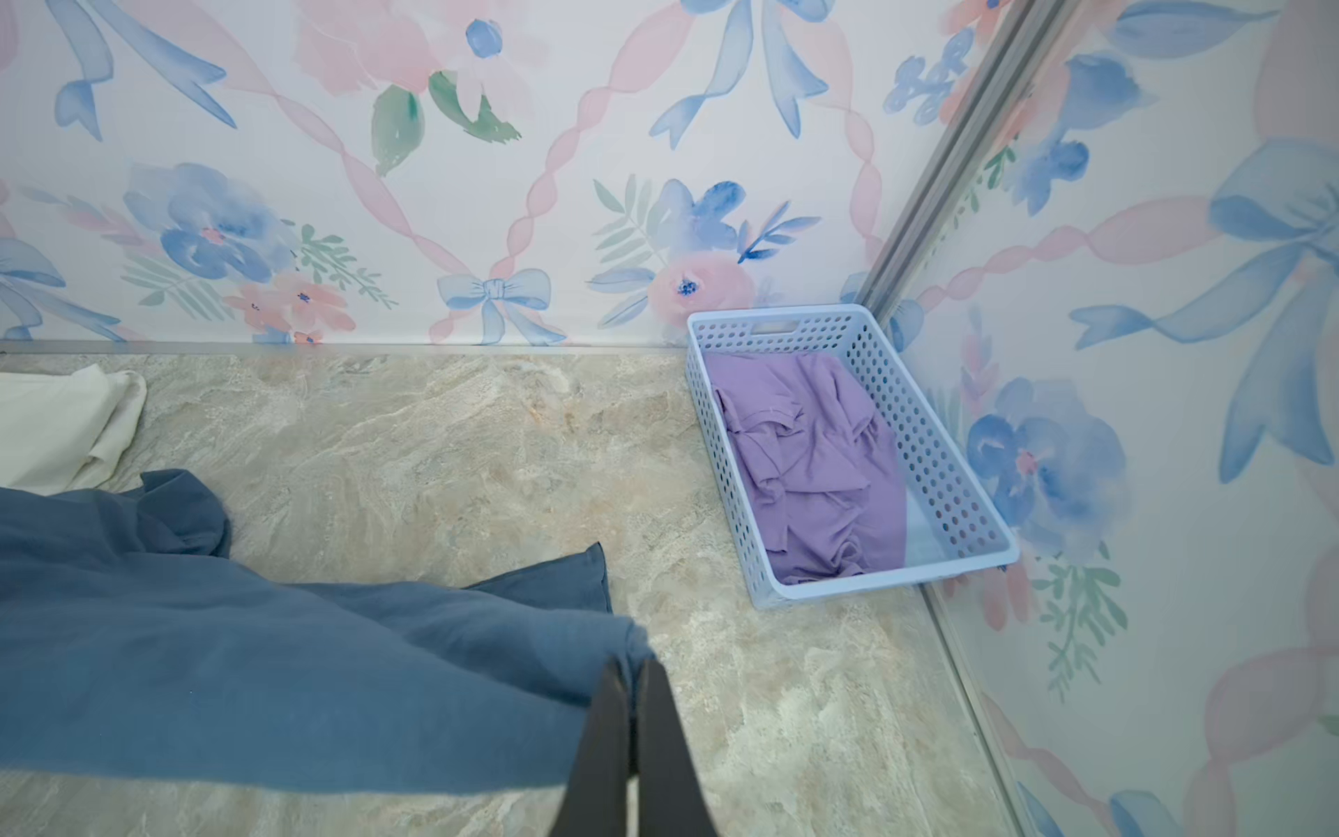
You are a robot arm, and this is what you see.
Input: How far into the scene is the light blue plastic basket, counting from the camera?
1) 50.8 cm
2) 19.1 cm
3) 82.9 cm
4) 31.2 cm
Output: 1
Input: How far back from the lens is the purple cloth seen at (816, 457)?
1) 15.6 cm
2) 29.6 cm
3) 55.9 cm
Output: 3
